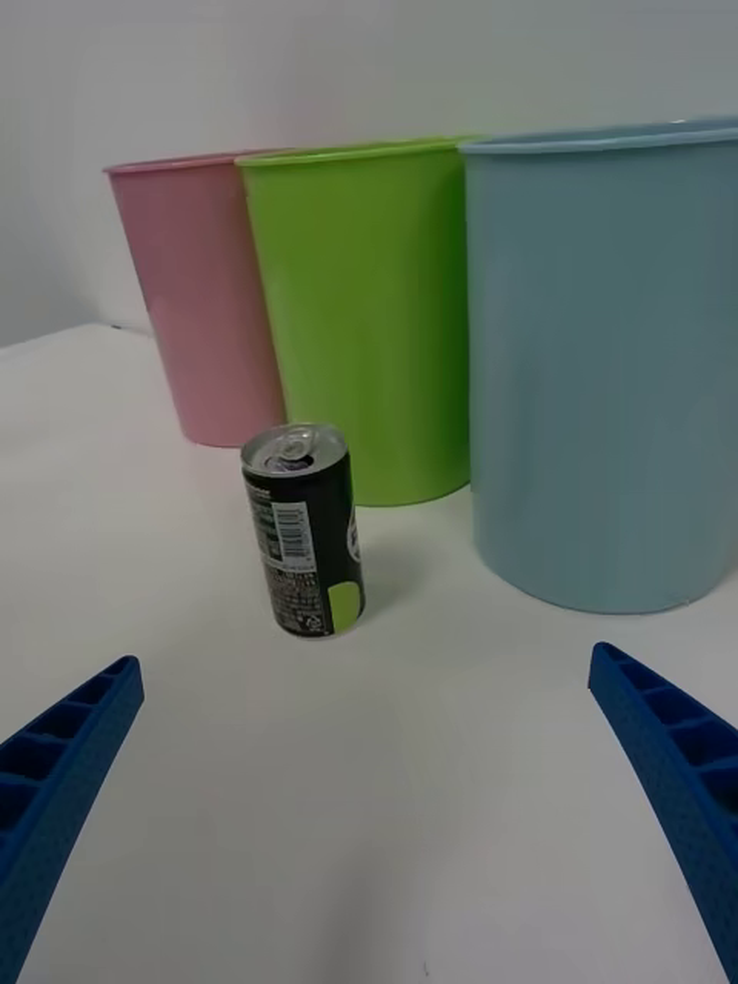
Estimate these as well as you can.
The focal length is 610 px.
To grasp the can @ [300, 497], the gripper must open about 4.7 cm.
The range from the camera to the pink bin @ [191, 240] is 43.4 cm.
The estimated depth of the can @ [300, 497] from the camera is 27.4 cm.
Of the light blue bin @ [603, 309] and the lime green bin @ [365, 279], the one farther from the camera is the lime green bin.
